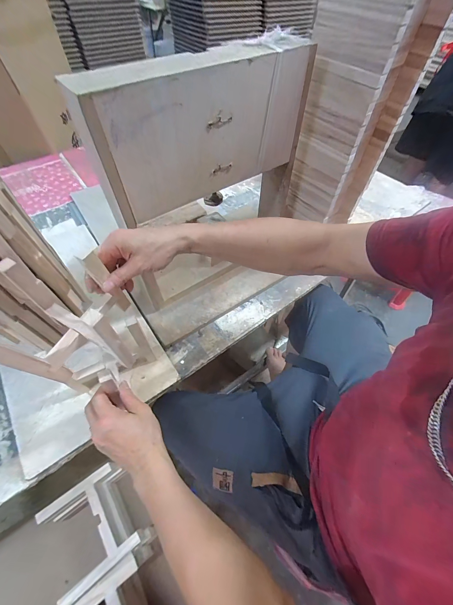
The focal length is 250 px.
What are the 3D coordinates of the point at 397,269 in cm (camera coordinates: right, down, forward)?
(20.3, -3.9, 30.1)

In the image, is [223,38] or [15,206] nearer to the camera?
[15,206]

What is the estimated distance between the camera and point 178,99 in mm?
334

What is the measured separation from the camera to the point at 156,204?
1.374 feet

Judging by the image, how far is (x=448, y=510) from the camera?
5.90 inches

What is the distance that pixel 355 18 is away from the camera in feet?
1.237

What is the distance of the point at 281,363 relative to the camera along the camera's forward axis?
3.409 ft

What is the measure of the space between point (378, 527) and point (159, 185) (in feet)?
1.546

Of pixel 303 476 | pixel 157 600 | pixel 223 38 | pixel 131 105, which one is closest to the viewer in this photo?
pixel 131 105

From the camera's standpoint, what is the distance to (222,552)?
296mm

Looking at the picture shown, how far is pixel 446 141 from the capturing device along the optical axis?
1.096 metres

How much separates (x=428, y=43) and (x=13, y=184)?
1.149 metres

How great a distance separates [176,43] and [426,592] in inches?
101.35

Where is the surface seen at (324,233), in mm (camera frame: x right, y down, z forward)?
(147, -104, 379)

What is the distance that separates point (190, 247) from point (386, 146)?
0.499 metres

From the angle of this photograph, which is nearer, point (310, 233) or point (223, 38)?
point (310, 233)

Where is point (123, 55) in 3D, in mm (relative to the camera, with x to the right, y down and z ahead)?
(-630, -1508, 1551)

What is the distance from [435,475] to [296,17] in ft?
7.675

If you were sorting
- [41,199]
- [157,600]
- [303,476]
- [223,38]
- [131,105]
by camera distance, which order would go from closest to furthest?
1. [131,105]
2. [303,476]
3. [157,600]
4. [41,199]
5. [223,38]

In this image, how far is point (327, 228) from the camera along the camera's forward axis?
38.2 centimetres

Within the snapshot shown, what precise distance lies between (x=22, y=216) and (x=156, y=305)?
1.001ft

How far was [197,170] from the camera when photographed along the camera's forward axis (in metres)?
0.422
